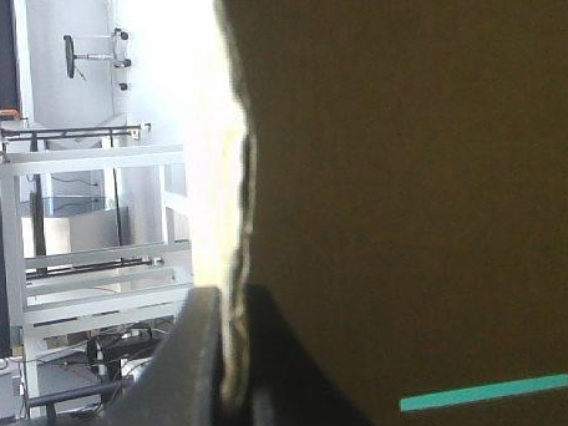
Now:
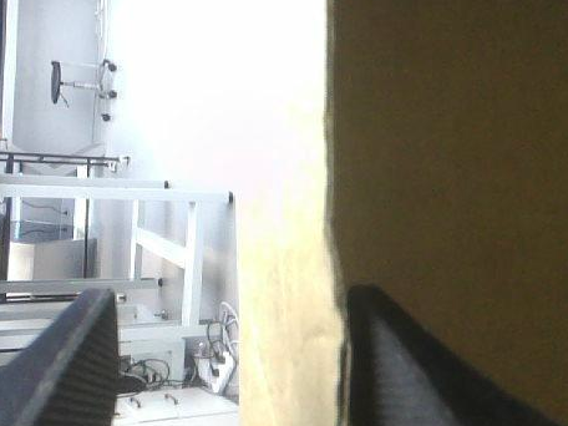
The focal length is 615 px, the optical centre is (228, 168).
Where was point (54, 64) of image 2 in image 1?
[66, 38]
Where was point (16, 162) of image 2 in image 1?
[40, 140]
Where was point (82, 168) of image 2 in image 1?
[106, 139]
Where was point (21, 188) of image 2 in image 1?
[46, 164]
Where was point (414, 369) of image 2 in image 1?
on the gripper
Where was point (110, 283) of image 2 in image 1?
[146, 248]
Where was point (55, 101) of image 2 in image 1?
[71, 75]
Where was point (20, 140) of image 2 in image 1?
[41, 117]
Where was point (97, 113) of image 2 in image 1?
[115, 83]
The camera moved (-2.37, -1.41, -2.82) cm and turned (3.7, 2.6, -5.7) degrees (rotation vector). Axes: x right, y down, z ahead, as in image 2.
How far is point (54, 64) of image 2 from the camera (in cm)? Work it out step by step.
Same point in image 1: (66, 38)
Lens distortion: small
Without the rotation = (66, 38) rotated by (-3.7, -2.6, 5.7) degrees = (50, 61)
Parallax in x = 50 - 54 = -4 px, too small to triangulate
Depth ≈ 542.3 cm
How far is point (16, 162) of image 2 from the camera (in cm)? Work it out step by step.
Same point in image 1: (40, 140)
Lens distortion: small
Without the rotation = (40, 140) rotated by (-3.7, -2.6, 5.7) degrees = (11, 159)
Parallax in x = 11 - 16 = -5 px, too small to triangulate
Depth ≈ 516.6 cm
